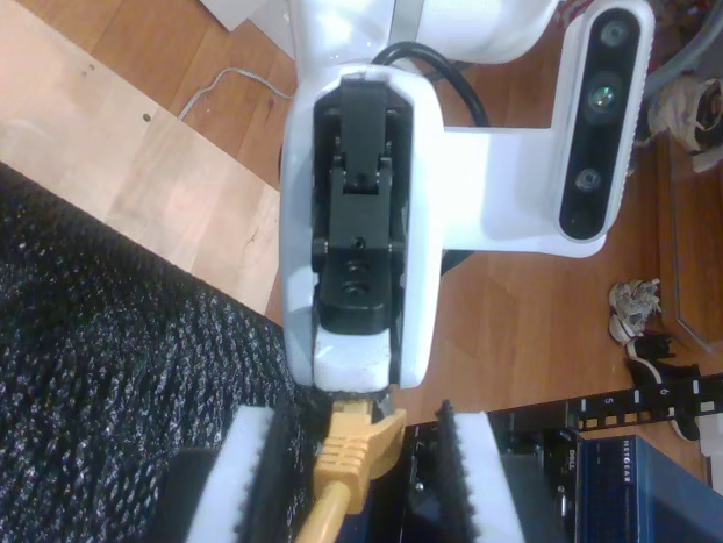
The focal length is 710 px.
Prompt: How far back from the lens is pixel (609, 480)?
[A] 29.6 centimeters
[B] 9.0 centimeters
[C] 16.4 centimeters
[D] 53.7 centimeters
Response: D

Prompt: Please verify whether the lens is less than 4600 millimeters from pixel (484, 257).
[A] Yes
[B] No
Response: A

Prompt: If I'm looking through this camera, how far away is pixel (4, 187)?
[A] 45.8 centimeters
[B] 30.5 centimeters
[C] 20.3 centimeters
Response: A

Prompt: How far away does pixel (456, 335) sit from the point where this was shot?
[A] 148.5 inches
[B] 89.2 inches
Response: B

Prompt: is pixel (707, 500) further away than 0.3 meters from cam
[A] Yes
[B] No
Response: A

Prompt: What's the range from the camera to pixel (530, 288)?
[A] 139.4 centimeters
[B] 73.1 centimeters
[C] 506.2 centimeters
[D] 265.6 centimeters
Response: D

